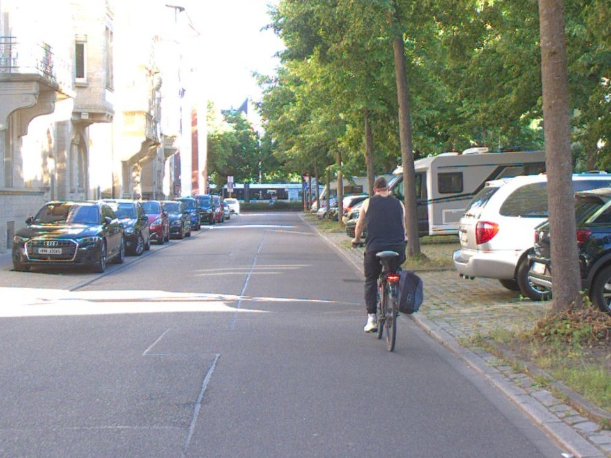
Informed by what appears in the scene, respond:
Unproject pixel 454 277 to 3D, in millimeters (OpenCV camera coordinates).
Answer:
(2698, 838, 18724)

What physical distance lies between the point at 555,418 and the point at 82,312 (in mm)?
8476

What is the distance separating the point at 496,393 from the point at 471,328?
147 inches

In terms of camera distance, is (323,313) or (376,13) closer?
(323,313)

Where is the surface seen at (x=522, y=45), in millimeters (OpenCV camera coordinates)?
(5720, -4609, 27132)

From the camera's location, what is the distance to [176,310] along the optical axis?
13661 mm

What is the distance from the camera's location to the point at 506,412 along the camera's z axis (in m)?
7.44

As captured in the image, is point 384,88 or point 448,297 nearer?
point 448,297

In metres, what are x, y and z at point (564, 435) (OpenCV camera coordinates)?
(1.68, 1.28, 6.75)

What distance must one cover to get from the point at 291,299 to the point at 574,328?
20.4 ft

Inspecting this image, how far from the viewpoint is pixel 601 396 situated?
288 inches

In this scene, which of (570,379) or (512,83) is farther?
(512,83)

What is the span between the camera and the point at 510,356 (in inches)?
374

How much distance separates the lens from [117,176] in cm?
4767

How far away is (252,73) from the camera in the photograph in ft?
154

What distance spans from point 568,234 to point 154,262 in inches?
560

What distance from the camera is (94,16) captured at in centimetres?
3681

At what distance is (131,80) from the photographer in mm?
51071

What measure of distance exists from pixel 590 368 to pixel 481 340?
263 cm

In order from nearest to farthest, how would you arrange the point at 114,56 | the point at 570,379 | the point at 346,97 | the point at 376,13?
the point at 570,379 → the point at 376,13 → the point at 346,97 → the point at 114,56

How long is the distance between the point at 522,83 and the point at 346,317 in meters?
14.8

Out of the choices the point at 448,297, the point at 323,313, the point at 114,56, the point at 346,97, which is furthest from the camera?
the point at 114,56

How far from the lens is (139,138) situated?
48.2 meters
